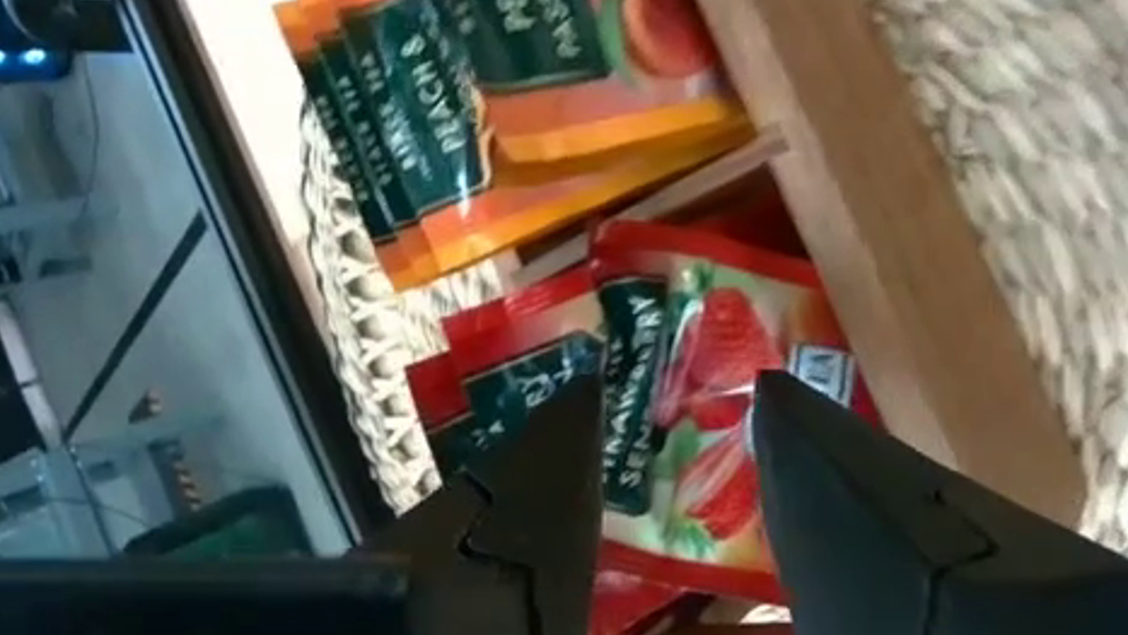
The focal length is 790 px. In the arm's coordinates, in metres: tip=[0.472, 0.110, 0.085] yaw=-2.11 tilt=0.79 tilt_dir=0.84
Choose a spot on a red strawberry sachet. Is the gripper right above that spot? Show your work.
Red strawberry sachet: pixel (747, 324)
Going straight down, the gripper lands at: (823, 352)
Error right in the image ≈ -0.011 m
Error up in the image ≈ 0.004 m
Image right, in the arm's axes = (cos(yaw), sin(yaw)) = (cos(-2.11), sin(-2.11)) = (-0.513, -0.858)
Image up, in the arm's axes = (-sin(yaw), cos(yaw)) = (0.858, -0.513)
Move = error right · image right + error up · image up = -0.011 · (-0.513, -0.858) + 0.004 · (0.858, -0.513) = (0.009, 0.007) m
New position = tip + move = (0.472, 0.110) + (0.009, 0.007) = (0.481, 0.117) m
Distance to move = √(0.009² + 0.007²) = 0.011 m
Lined up (within 0.02 m)? 0.011 < 0.02, so yes
